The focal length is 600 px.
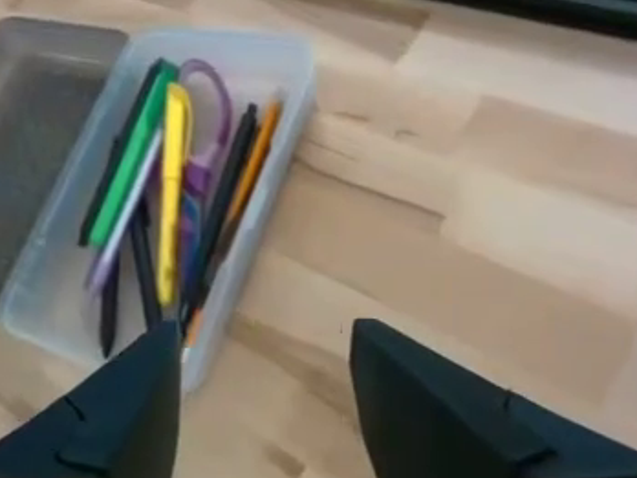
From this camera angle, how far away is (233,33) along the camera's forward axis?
36.2cm

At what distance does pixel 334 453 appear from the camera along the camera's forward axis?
289 mm

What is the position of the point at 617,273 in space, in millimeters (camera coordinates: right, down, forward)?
(134, 16, 294)

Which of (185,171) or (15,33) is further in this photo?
(15,33)

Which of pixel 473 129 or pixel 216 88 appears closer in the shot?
pixel 473 129

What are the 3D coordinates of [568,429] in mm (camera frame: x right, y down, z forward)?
(28, 21, 72)

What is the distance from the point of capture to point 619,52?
33.9cm

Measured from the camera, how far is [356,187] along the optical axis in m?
0.344

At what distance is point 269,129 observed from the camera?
0.365 m

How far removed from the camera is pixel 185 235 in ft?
1.122

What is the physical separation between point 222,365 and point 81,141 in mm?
174

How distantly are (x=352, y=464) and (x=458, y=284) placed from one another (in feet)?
0.332

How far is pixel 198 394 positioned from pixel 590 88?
0.260 meters

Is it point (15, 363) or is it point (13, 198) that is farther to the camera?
point (13, 198)

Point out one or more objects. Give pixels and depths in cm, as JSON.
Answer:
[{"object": "small purple-handled scissors", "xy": [211, 107], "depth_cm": 38.6}]

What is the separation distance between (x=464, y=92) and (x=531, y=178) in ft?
0.214

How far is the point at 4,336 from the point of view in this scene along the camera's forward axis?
1.183 ft

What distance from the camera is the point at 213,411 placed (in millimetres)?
311
